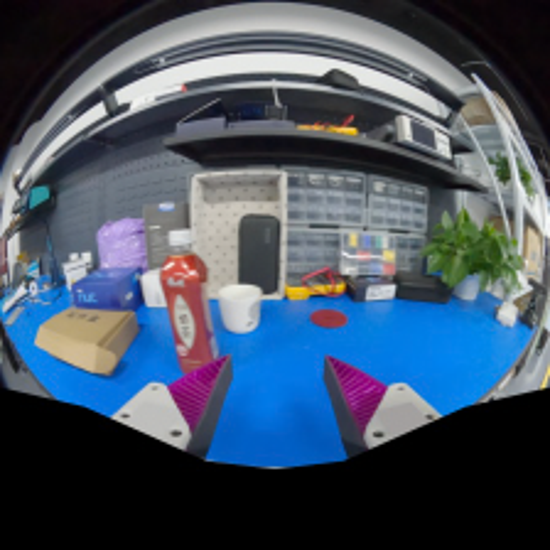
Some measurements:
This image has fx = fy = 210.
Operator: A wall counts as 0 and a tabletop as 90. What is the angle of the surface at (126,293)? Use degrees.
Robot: 0
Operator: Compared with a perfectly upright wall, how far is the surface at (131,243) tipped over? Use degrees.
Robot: 13
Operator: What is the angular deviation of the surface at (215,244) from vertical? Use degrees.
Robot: 1
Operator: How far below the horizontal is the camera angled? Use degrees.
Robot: 16
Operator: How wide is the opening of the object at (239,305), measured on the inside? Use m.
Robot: 0.078
